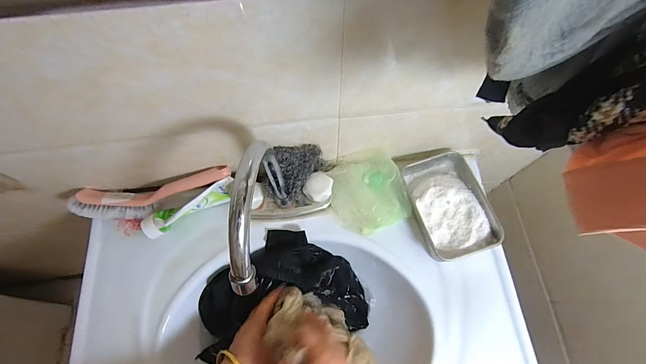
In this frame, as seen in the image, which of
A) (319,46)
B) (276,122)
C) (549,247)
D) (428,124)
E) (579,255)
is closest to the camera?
(319,46)

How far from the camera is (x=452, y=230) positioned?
47.1 cm

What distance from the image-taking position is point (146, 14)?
23.5 centimetres

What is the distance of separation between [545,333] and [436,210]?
1.249ft

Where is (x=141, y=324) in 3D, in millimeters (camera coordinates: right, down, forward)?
(-252, 197, 453)

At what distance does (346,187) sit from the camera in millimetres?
506

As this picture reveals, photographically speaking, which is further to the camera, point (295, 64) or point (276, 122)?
point (276, 122)

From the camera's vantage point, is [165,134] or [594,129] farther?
[165,134]

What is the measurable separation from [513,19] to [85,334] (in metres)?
0.573

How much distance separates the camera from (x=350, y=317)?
0.514m

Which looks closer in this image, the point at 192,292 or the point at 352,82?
the point at 352,82

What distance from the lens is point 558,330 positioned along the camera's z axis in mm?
598

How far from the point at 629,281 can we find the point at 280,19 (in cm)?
57.1

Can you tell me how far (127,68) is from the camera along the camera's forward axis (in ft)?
0.907

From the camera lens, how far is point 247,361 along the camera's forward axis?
0.393m

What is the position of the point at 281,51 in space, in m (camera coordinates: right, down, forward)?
(-0.036, -0.112, 0.286)

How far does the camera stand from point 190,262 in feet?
1.584

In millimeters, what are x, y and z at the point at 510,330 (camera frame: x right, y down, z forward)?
(247, 197, 437)

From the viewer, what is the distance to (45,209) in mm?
866

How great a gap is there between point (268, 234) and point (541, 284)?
1.725 ft

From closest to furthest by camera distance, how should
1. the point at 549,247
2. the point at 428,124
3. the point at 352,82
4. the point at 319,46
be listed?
the point at 319,46
the point at 352,82
the point at 428,124
the point at 549,247

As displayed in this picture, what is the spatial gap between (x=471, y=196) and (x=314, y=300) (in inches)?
11.18

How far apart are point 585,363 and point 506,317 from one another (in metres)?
0.249
